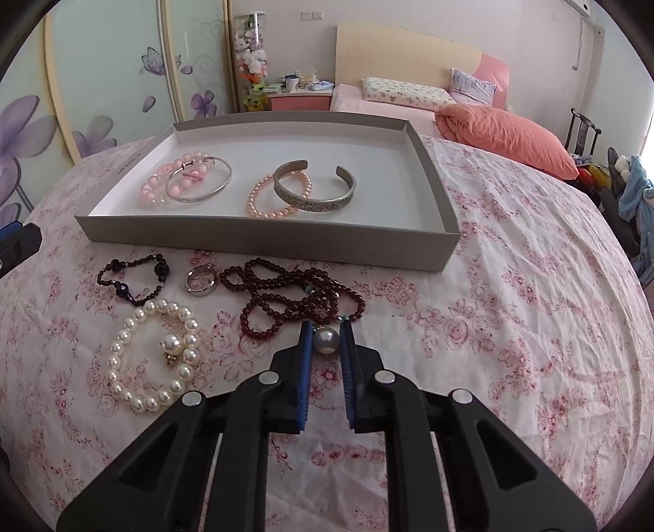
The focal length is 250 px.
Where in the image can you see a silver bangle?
[223,180]

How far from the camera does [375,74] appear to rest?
151.4 centimetres

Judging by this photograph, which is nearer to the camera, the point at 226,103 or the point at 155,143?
the point at 155,143

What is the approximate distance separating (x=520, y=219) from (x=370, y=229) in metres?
0.19

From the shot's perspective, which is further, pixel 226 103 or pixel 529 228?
pixel 226 103

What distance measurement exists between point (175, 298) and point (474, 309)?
18.9 cm

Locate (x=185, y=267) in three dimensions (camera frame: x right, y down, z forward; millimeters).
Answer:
(-96, 1, 154)

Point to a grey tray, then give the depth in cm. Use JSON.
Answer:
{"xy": [262, 240], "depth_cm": 14.6}

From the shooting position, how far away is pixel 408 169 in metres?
0.23

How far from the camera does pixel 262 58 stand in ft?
4.60

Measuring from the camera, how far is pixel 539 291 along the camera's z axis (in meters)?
0.14

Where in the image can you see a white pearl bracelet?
(131,368)

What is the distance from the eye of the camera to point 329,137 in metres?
0.27

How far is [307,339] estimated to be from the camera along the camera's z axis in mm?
104

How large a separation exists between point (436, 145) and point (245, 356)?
0.33m

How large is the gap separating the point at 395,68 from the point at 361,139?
1.87 meters

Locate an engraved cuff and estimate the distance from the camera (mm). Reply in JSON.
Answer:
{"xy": [319, 203], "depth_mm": 177}

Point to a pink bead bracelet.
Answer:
(157, 184)

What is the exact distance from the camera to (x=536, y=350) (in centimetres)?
11.4

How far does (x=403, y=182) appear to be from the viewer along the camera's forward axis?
0.22 m

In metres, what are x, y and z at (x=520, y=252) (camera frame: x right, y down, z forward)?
(0.167, -0.011, 0.170)

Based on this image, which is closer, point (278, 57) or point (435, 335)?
point (435, 335)

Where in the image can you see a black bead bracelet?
(123,270)
